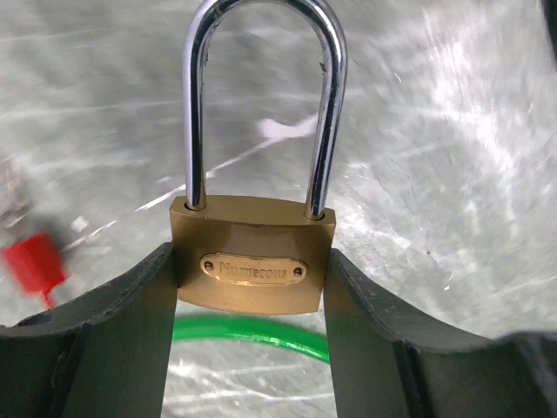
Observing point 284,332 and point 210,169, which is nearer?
point 210,169

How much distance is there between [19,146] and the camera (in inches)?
7.91

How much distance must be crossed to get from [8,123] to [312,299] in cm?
18.5

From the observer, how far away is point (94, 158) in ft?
0.66

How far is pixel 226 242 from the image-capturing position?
0.422 feet

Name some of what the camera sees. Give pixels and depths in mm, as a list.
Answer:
- brass padlock [251, 266]: 131 mm
- silver shackle [261, 96]: 184 mm

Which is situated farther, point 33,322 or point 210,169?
point 210,169

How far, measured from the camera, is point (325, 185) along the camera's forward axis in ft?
0.41

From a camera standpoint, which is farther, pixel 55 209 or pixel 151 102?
pixel 55 209

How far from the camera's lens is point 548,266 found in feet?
0.70

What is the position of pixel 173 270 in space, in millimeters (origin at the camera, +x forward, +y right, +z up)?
(128, -36, -21)

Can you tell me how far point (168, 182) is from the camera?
0.20 meters

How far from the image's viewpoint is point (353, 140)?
0.19 meters

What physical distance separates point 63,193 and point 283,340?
0.513 ft

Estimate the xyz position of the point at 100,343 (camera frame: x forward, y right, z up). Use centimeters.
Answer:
(7.0, -3.4, -2.6)

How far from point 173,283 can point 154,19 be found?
124mm

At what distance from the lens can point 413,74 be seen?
0.581 ft

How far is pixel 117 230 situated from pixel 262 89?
4.60 inches
